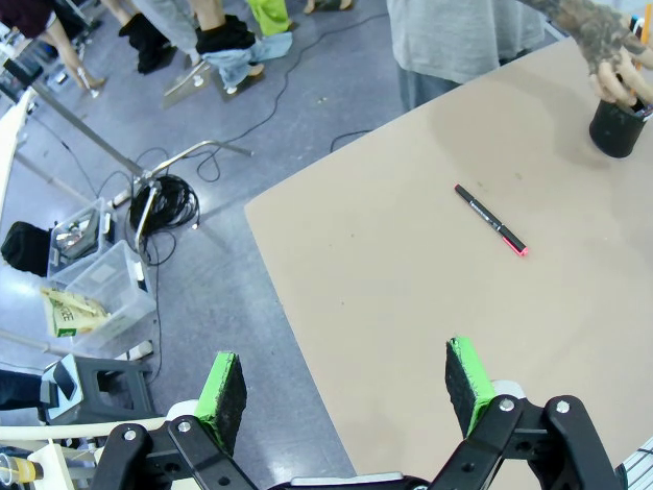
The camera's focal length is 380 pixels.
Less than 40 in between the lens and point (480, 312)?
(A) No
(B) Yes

B

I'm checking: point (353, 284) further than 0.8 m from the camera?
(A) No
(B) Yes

A

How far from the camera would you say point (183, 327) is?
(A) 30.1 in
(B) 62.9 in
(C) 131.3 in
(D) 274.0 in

B

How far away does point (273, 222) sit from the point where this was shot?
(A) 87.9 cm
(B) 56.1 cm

B

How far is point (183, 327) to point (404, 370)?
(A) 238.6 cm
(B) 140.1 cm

B

